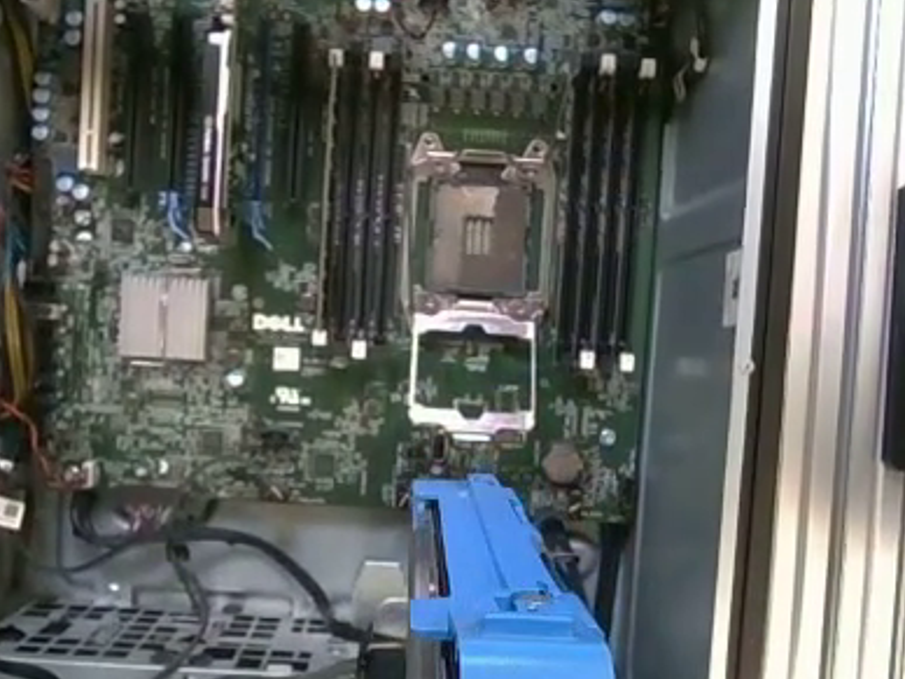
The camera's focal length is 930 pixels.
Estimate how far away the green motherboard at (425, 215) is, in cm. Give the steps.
Real size ≈ 31.7 cm
Edges: (40, 192), (655, 229)
Size in pixels = √((655 - 40)² + (229 - 192)²) = 616 px
Depth = focal length · real size / size in pixels = 930 · 31.7 / 616 = 47.9 cm
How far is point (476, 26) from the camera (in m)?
0.473
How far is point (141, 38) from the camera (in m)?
0.469
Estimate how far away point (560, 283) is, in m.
0.481
